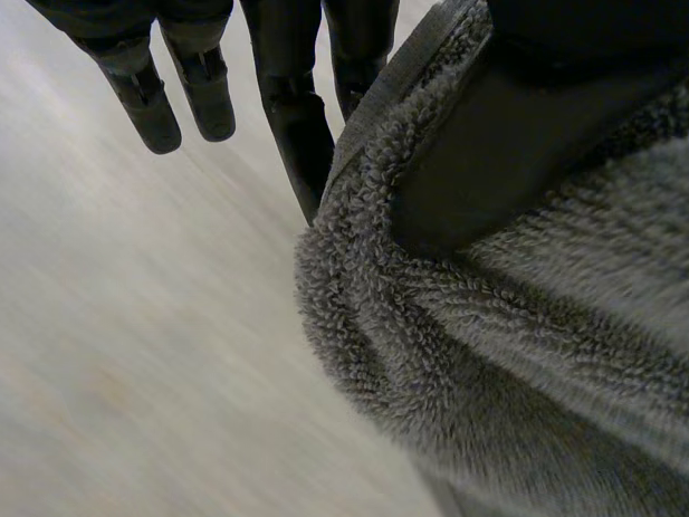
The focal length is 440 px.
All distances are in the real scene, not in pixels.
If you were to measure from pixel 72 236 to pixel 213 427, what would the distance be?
0.921ft

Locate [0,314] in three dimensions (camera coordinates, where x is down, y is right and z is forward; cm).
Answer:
(6.1, -37.4, 47.4)

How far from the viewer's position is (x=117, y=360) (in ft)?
1.574

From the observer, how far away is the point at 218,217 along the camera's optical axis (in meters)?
0.564

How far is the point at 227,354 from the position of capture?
1.656 ft

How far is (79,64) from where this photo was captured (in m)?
0.605

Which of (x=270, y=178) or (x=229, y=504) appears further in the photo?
(x=270, y=178)

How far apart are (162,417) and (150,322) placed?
4.20 inches

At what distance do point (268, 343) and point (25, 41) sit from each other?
1.747 ft

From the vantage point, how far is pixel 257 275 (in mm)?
546

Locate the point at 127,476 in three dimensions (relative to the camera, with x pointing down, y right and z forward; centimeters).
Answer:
(22.3, -22.2, 44.3)

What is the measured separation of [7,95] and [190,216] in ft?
0.941

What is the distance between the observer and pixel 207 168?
0.585 metres

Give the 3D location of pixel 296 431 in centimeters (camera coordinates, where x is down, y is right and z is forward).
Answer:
(19.5, -5.4, 49.0)

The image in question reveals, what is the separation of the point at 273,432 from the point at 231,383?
7.2cm

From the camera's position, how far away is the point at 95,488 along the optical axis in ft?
1.422

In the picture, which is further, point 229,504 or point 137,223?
point 137,223

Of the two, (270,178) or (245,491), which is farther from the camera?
(270,178)

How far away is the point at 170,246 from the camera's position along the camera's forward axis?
53.8 cm

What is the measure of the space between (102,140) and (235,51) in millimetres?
235

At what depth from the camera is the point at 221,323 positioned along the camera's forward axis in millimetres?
516
